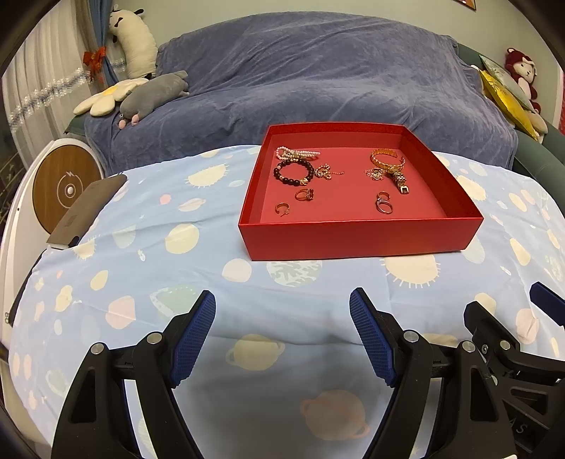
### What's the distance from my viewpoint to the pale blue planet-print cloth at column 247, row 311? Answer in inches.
6.9 inches

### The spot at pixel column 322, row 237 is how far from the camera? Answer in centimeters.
18.1 centimeters

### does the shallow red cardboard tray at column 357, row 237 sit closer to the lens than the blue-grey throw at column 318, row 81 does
yep

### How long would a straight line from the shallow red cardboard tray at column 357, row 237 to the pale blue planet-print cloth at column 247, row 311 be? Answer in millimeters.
111 millimeters

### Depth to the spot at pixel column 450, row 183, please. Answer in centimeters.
20.3 centimeters

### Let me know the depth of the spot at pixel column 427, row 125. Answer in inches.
24.9 inches

